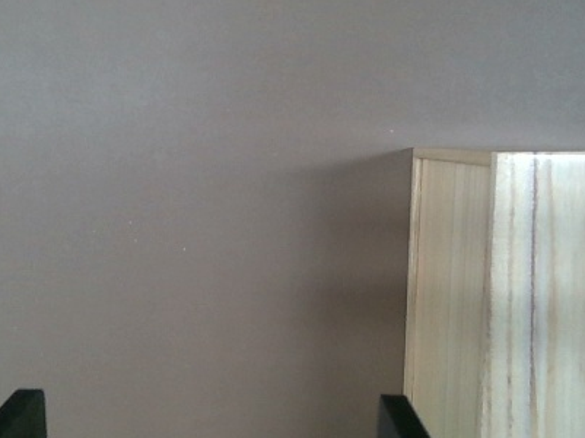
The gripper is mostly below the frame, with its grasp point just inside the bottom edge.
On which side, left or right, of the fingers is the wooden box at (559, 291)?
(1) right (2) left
1
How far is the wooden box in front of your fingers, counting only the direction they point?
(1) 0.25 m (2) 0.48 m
1
